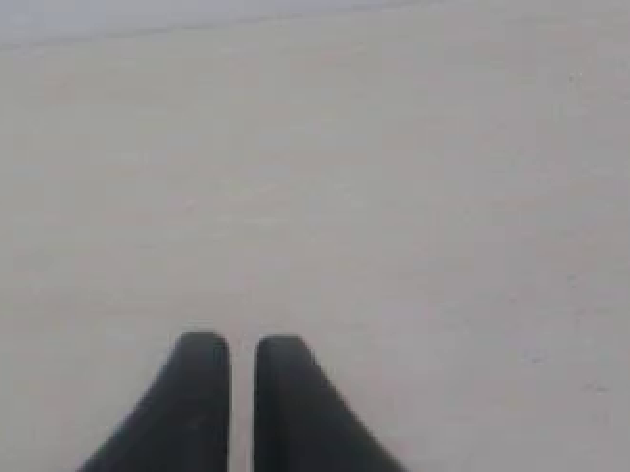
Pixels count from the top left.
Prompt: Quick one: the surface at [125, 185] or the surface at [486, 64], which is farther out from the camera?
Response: The farther one is the surface at [486, 64].

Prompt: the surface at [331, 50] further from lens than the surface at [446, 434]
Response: Yep.

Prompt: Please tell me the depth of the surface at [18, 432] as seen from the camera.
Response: About 36.0 cm from the camera.

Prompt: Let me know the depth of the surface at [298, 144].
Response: It's about 52.1 cm away.

